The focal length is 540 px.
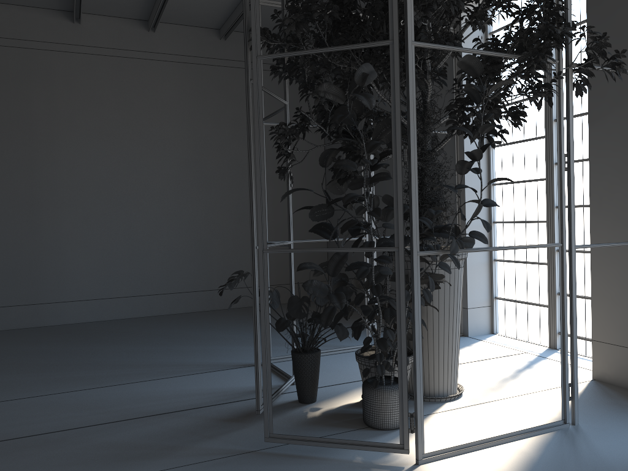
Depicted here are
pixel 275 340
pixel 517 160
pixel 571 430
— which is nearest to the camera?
pixel 571 430

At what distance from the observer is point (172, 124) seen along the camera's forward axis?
810cm

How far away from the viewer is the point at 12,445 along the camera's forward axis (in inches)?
132

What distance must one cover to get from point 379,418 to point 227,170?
18.9ft

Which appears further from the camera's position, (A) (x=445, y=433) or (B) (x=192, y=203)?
(B) (x=192, y=203)

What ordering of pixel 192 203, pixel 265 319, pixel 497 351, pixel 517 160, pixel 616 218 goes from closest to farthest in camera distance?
1. pixel 265 319
2. pixel 616 218
3. pixel 497 351
4. pixel 517 160
5. pixel 192 203

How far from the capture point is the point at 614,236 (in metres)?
4.13

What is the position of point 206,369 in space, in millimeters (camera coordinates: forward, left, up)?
(4973, 984, -1225)

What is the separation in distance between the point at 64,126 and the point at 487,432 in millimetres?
6721

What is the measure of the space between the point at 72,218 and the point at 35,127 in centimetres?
129

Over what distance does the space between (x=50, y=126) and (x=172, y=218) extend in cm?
205

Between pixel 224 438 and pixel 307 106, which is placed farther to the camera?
pixel 307 106

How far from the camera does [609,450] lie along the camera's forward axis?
3.03 m

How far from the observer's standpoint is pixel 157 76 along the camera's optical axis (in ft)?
26.3

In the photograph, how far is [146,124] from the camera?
7.95 metres

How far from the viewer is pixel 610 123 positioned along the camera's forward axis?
4121 mm

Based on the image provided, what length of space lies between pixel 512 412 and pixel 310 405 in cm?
139

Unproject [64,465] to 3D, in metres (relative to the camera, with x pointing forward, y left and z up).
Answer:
(3.05, 1.40, -1.29)

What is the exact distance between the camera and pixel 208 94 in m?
8.32

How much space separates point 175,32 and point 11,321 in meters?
4.70

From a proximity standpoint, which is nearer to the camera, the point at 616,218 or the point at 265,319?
the point at 265,319

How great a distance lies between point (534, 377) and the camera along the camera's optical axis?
4430 mm

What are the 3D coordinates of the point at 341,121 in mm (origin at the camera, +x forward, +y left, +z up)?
(2720, -140, 572)
